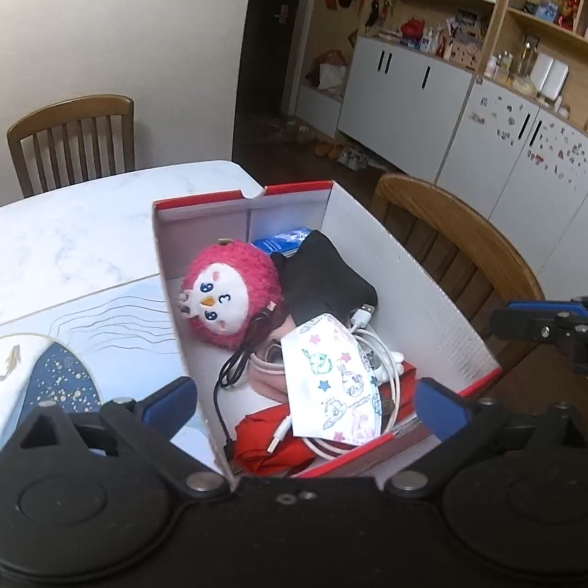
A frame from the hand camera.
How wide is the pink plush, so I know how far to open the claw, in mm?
About 93 mm across.
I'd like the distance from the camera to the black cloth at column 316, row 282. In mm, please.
Around 294 mm.
